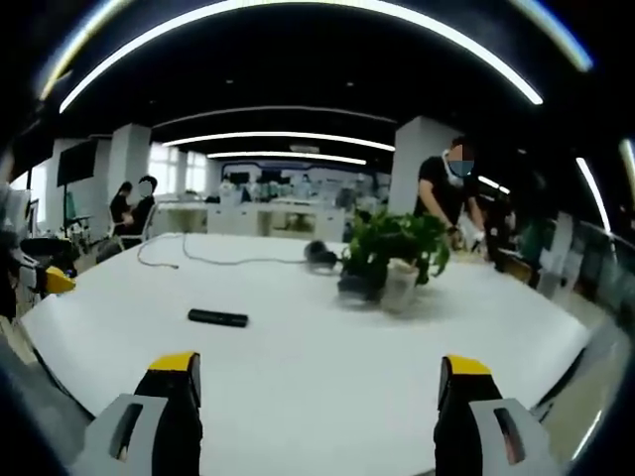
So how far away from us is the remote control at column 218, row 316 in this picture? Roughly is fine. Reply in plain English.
43 cm from the camera.
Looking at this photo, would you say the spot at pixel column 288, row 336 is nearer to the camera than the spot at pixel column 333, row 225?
Yes
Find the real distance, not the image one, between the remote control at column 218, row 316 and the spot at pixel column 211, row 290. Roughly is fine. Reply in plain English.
Roughly 16 cm in a straight line.
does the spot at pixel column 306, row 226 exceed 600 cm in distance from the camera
No
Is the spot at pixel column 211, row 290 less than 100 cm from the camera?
Yes
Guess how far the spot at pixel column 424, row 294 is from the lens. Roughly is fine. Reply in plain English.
The depth is 66 cm.
